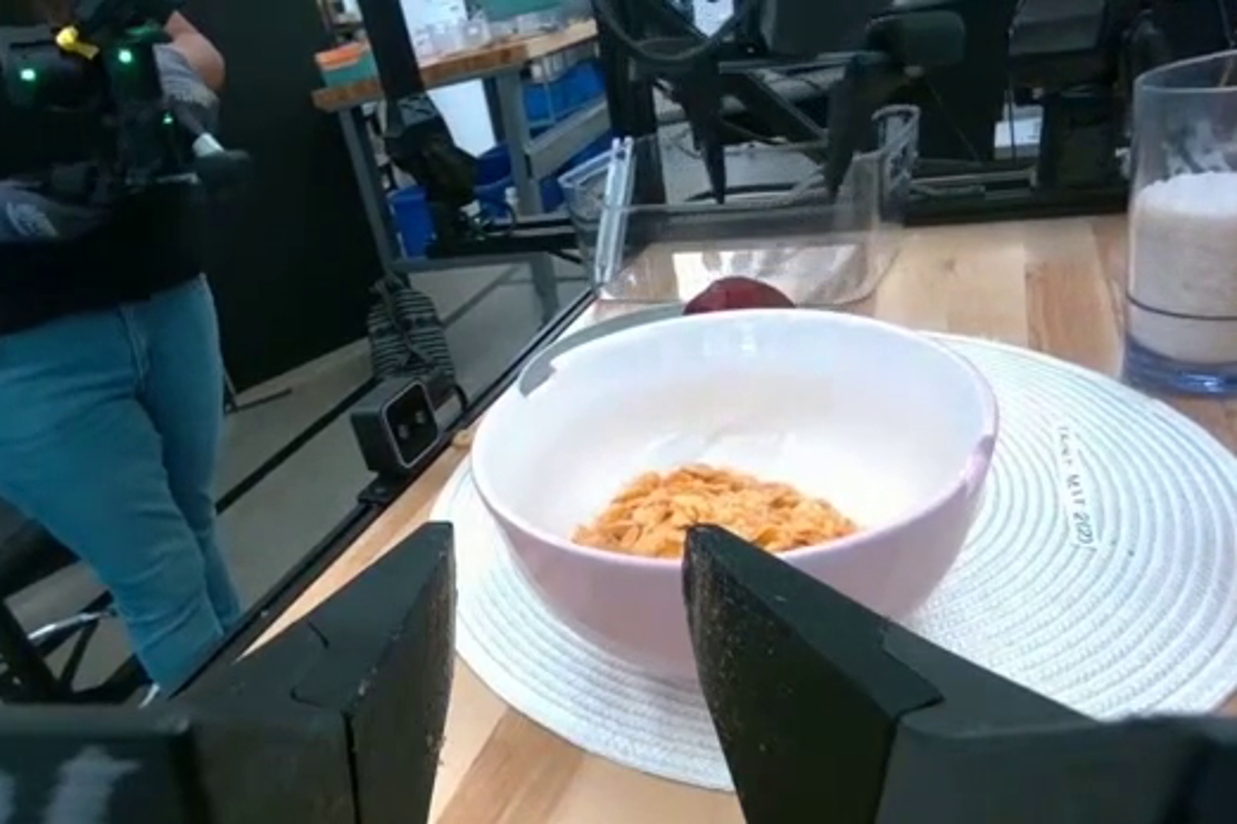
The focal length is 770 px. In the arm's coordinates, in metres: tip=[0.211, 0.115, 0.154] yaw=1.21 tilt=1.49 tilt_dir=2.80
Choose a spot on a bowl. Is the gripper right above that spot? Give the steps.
Bowl: at (815, 400)
Going straight down, the gripper lands: below the image
Gap right in the image ~ 0.105 m
Gap up in the image ~ 0.218 m
Image right, in the arm's axes = (cos(yaw), sin(yaw)) = (cos(1.21), sin(1.21)) = (0.353, 0.936)
Image up, in the arm's axes = (-sin(yaw), cos(yaw)) = (-0.936, 0.353)
Move = gap right * image right + gap up * image up = 0.105 * (0.353, 0.936) + 0.218 * (-0.936, 0.353) = (-0.167, 0.175) m
New position = tip + move = (0.211, 0.115) + (-0.167, 0.175) = (0.044, 0.290) m
Distance to move = sqrt((-0.167)**2 + 0.175**2) = 0.242 m
Lined up (within 0.02 m)? 0.242 >= 0.02, so no
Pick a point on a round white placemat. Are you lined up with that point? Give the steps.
Round white placemat: at (1090, 599)
Going straight down, the gripper lands: below the image
Gap right in the image ~ 0.177 m
Gap up in the image ~ 0.140 m
Image right, in the arm's axes = (cos(yaw), sin(yaw)) = (cos(1.21), sin(1.21)) = (0.353, 0.936)
Image up, in the arm's axes = (-sin(yaw), cos(yaw)) = (-0.936, 0.353)
Move = gap right * image right + gap up * image up = 0.177 * (0.353, 0.936) + 0.140 * (-0.936, 0.353) = (-0.069, 0.215) m
New position = tip + move = (0.211, 0.115) + (-0.069, 0.215) = (0.142, 0.330) m
Distance to move = sqrt((-0.069)**2 + 0.215**2) = 0.226 m
Lined up (within 0.02 m)? 0.226 >= 0.02, so no
